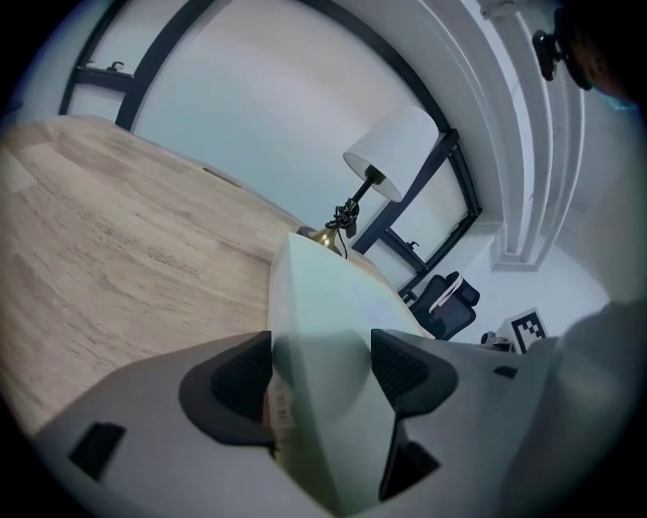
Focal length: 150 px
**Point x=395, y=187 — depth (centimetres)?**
24.0 cm

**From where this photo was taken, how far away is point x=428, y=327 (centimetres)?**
102.1 cm

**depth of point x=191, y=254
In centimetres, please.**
13.3 cm

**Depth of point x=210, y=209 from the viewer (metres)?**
0.212 m

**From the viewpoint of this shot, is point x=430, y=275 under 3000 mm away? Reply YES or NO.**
YES

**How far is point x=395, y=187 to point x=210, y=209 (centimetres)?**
31.7 cm

